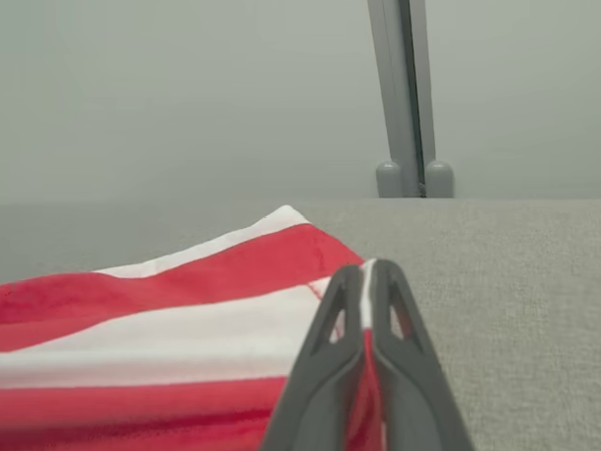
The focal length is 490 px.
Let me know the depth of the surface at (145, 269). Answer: 12.8 in
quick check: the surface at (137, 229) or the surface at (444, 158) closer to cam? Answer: the surface at (137, 229)
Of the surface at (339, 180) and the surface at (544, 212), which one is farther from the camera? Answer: the surface at (339, 180)
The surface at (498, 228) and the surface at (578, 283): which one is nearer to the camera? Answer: the surface at (578, 283)
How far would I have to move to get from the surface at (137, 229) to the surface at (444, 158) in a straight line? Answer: 16.7 in
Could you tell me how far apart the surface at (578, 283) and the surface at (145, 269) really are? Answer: 10.2 in
